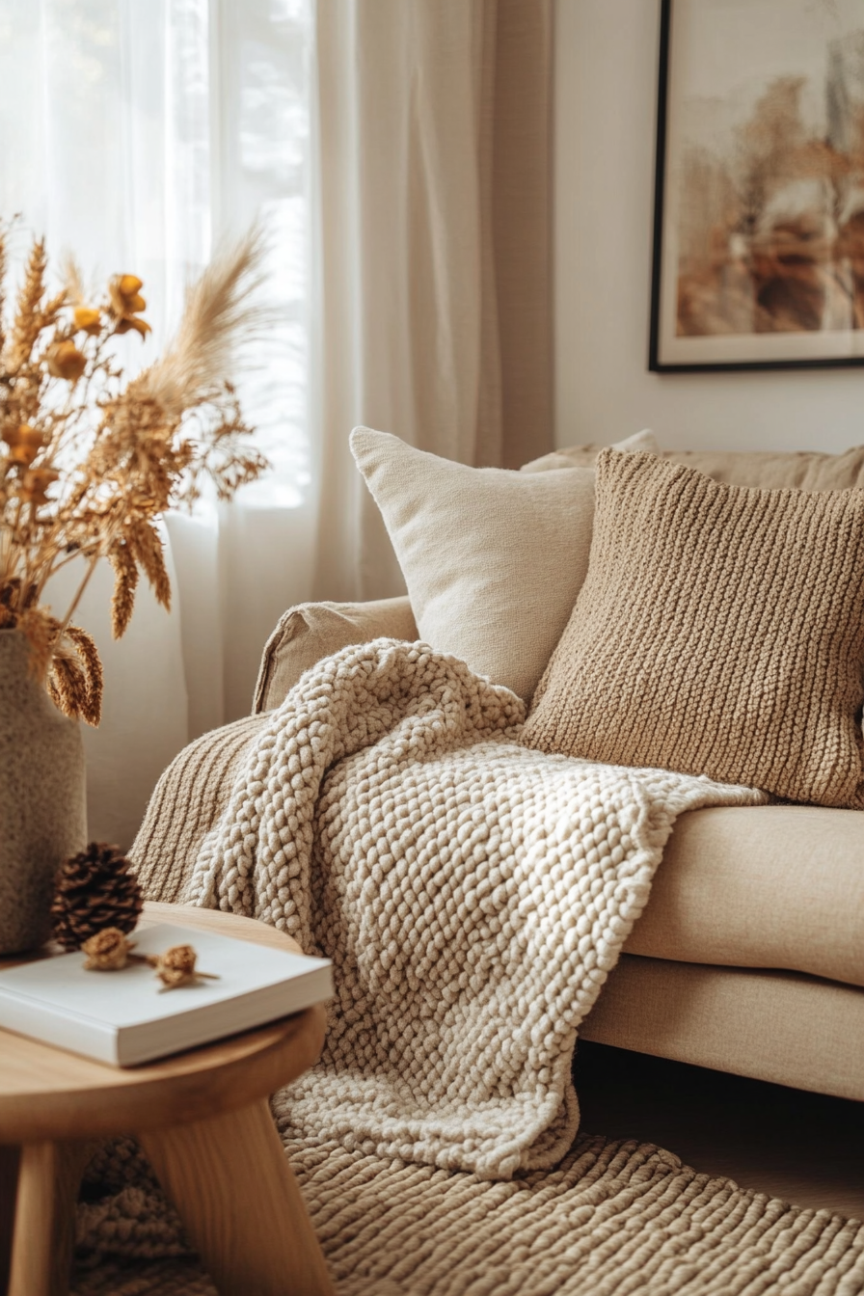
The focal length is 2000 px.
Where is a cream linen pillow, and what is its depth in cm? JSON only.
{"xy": [483, 553], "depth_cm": 288.0}
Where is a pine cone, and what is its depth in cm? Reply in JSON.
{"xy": [94, 896], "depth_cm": 194.6}
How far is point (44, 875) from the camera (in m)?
1.971
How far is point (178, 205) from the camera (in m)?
3.158
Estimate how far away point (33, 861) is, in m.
1.960
